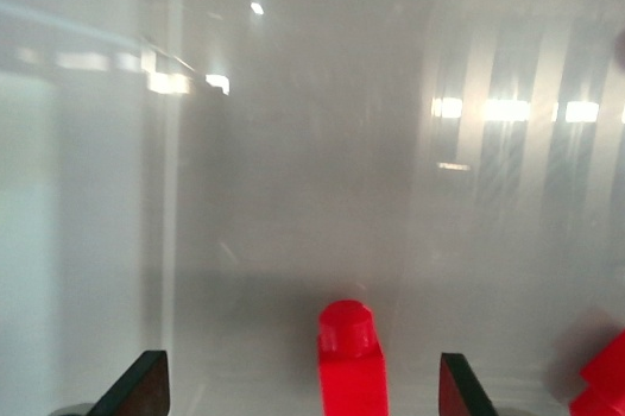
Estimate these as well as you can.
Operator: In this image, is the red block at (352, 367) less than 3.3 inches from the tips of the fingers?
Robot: Yep
